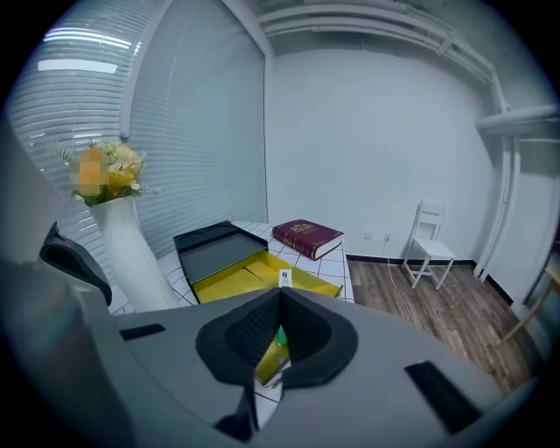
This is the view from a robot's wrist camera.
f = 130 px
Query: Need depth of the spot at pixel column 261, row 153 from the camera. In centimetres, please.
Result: Roughly 113.0 cm.
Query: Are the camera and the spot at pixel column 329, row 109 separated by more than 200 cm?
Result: No.
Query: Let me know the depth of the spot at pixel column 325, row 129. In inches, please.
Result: 42.7 in or so.
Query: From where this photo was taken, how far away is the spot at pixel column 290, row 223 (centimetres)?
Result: 55.9 cm, roughly.
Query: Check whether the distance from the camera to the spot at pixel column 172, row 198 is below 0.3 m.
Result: No.
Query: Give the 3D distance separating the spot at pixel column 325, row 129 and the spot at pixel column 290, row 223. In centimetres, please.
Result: Close to 111.4 cm.
